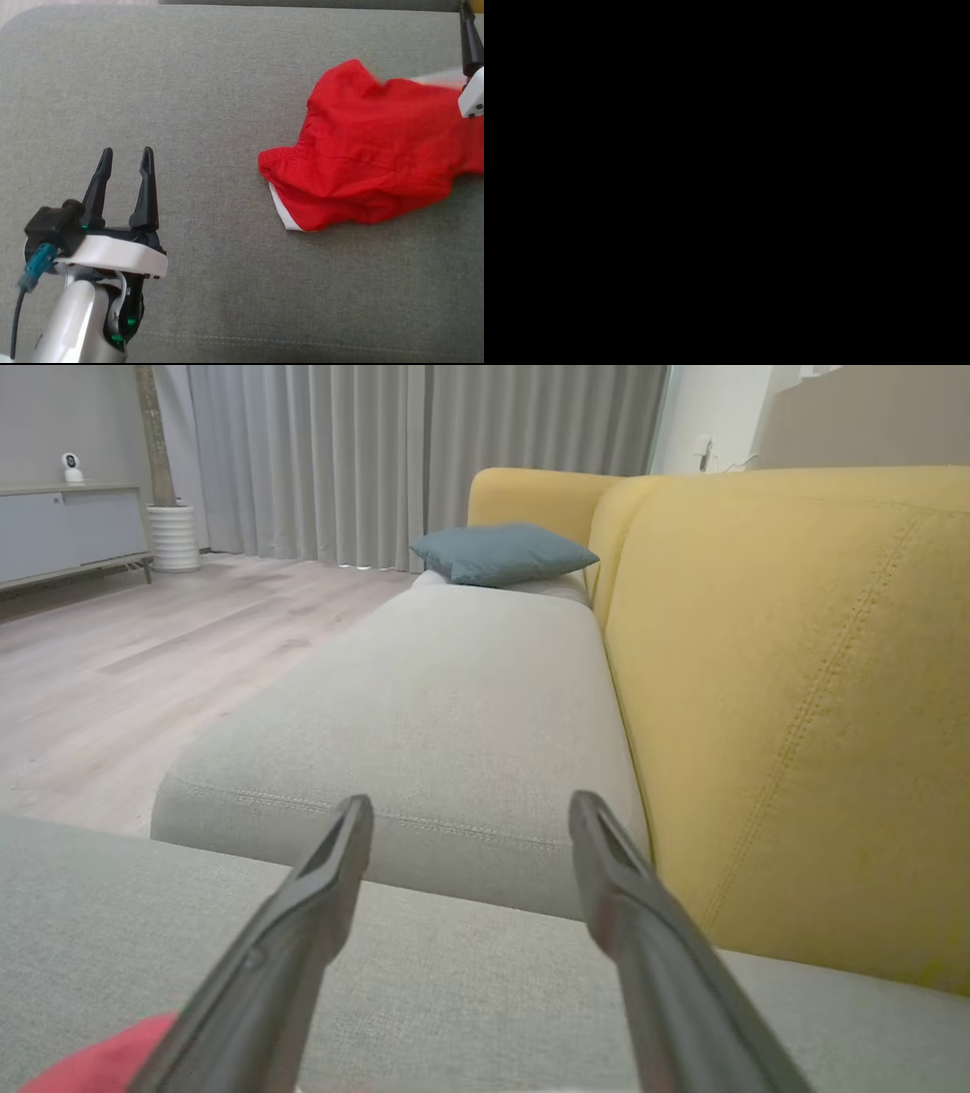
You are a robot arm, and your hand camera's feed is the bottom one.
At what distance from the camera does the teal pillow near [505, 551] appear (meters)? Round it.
It's roughly 1.54m from the lens.
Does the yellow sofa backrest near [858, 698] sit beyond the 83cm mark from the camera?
no
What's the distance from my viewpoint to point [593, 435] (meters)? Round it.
3.18m, roughly.
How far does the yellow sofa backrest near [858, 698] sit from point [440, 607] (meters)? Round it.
Close to 0.94m.
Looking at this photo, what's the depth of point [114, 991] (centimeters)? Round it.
Somewhere near 25cm.
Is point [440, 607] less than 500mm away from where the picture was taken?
no
